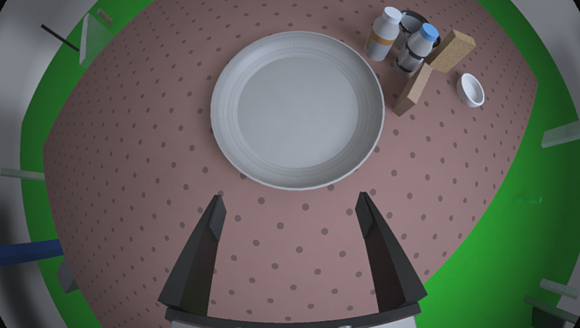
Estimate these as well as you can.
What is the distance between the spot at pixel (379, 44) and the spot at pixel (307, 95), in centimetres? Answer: 16.2 cm.
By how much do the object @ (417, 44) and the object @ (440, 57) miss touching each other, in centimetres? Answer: 4.4 cm.
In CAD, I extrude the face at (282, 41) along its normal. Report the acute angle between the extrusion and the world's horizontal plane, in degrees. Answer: 38 degrees.
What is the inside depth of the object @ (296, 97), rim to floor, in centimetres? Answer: 3.5 cm.
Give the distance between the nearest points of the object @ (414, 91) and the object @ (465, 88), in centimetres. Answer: 11.1 cm.
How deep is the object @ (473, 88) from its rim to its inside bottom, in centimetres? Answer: 2.0 cm.
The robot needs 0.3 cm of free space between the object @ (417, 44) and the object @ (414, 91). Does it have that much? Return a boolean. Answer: True
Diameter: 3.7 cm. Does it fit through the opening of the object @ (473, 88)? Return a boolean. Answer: True
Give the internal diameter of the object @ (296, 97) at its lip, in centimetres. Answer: 27.2 cm.
